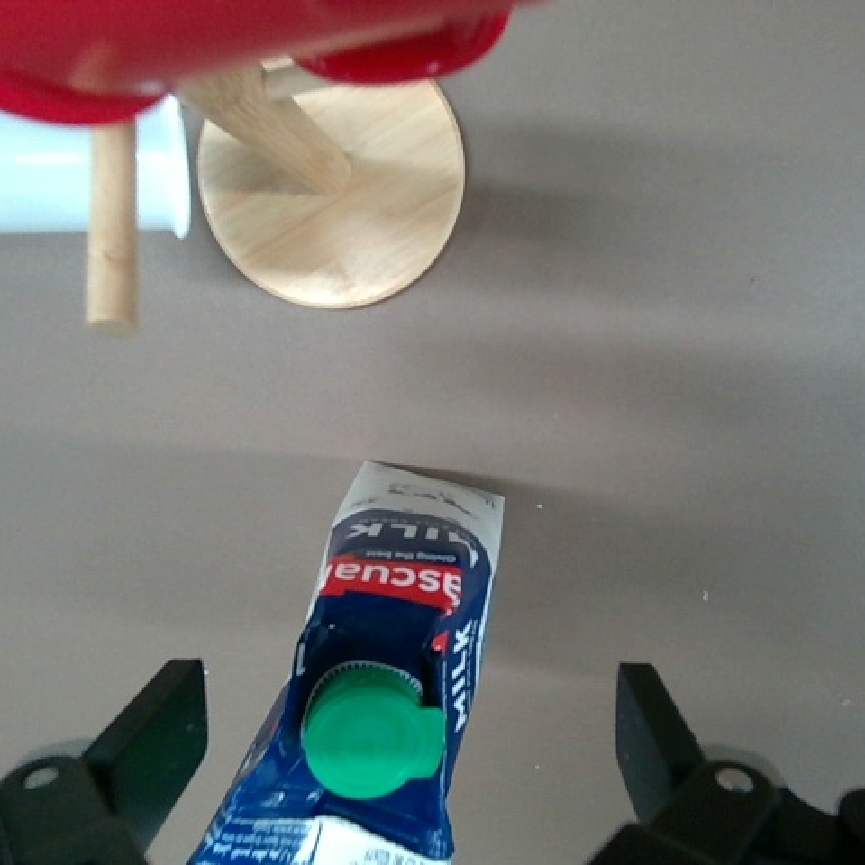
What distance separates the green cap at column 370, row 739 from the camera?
Looks like 17 cm.

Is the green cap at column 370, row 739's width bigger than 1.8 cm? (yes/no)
Yes

